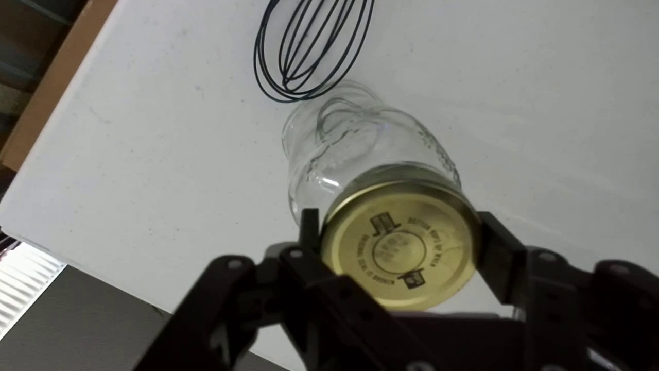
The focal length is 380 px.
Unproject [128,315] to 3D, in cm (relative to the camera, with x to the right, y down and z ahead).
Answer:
(-43.8, 27.9, 81.8)

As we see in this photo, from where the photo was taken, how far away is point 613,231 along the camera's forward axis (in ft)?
1.281

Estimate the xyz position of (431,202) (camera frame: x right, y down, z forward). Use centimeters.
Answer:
(3.8, 0.6, 14.2)

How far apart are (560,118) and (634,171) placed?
0.107 m

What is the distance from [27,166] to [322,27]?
0.252m

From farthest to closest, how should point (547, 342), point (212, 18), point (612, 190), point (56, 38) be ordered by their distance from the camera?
1. point (612, 190)
2. point (56, 38)
3. point (212, 18)
4. point (547, 342)

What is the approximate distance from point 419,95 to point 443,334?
9.85 inches

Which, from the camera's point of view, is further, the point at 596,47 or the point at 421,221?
the point at 596,47

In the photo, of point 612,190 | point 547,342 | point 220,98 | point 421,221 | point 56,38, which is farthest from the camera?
point 612,190

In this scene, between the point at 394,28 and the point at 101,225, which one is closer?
the point at 394,28

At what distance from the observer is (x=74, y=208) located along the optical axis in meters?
0.311

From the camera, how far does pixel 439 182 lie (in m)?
0.144

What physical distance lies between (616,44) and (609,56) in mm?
10

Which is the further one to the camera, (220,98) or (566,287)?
(220,98)

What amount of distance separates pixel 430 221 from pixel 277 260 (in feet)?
0.201

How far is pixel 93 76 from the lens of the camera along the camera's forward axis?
0.275 meters

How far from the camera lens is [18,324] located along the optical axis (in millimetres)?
693

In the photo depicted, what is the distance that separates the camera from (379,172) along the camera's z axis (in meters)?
0.148

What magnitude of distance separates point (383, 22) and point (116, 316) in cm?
81.9

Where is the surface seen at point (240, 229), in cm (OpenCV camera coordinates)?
(-8.0, 3.8, 33.6)

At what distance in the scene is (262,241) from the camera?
0.343 meters

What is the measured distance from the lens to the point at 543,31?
30.2 centimetres

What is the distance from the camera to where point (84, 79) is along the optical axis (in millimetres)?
275
